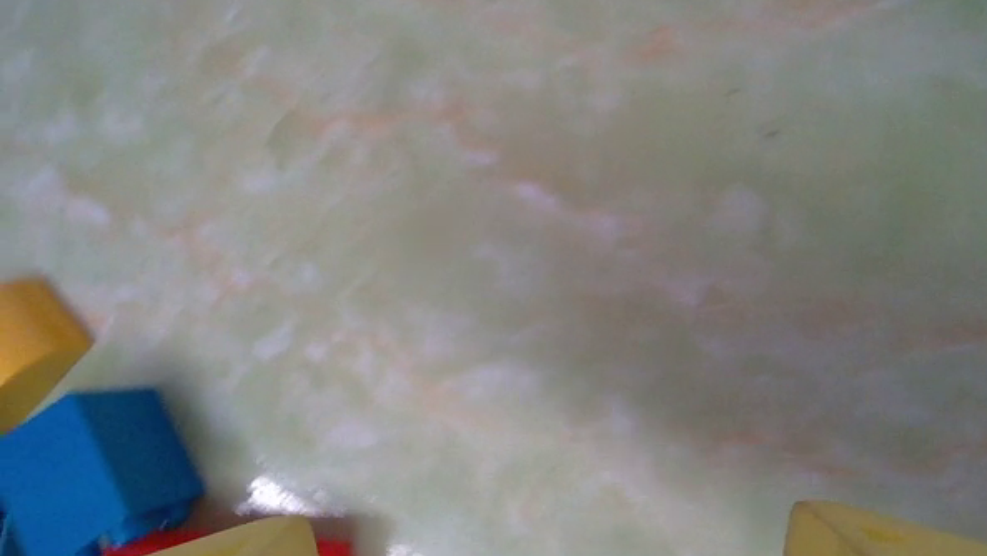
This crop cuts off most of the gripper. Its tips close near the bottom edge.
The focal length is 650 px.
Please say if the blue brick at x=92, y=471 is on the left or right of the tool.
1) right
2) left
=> 2
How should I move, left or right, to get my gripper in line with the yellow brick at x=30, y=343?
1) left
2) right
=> 1
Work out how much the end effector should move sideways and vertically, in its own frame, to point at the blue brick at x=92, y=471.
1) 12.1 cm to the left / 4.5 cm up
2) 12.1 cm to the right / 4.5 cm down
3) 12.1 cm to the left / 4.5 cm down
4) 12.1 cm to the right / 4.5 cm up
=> 3
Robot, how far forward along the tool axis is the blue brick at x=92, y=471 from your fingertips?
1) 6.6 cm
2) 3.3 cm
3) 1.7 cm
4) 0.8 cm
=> 1
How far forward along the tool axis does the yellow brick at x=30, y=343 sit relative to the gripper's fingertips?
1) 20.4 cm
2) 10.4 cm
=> 2
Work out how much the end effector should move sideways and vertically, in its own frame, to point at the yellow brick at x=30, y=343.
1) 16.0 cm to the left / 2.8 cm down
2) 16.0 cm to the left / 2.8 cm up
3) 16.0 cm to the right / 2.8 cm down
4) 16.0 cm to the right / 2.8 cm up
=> 1
